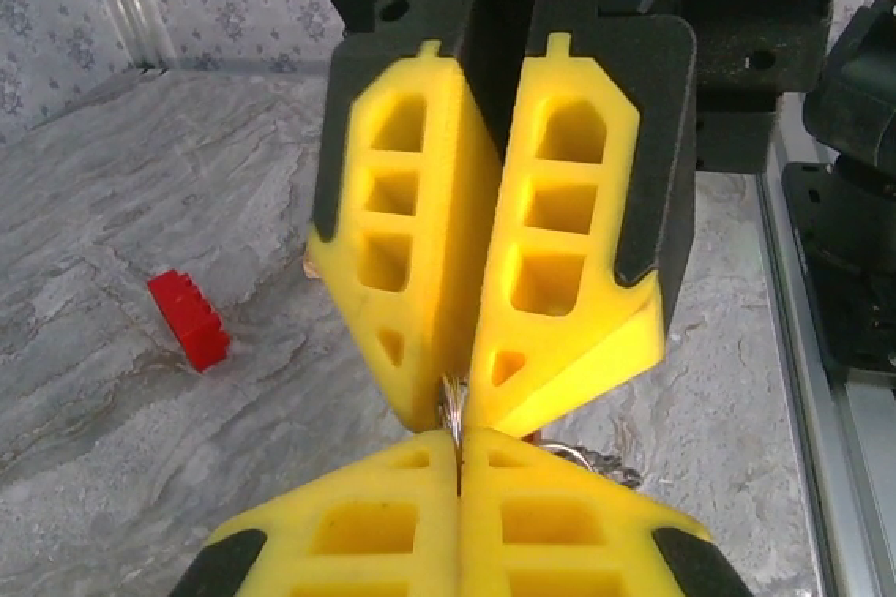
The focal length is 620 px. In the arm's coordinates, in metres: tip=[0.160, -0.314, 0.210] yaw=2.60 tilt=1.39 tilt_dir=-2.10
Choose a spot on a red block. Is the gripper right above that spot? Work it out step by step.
Red block: pixel (190, 318)
Where the gripper would land: below the picture
Offset right in the picture ≈ -0.168 m
Offset up in the picture ≈ 0.206 m
Picture right, in the arm's axes = (cos(yaw), sin(yaw)) = (cos(2.60), sin(2.60)) = (-0.857, 0.516)
Picture up, in the arm's axes = (-sin(yaw), cos(yaw)) = (-0.516, -0.857)
Move = offset right × picture right + offset up × picture up = -0.168 × (-0.857, 0.516) + 0.206 × (-0.516, -0.857) = (0.038, -0.263) m
Target = tip + move = (0.160, -0.314) + (0.038, -0.263) = (0.198, -0.577) m
Distance to move = √(0.038² + (-0.263)²) = 0.266 m
Lined up (within 0.02 m)? 0.266 ≥ 0.02, so no
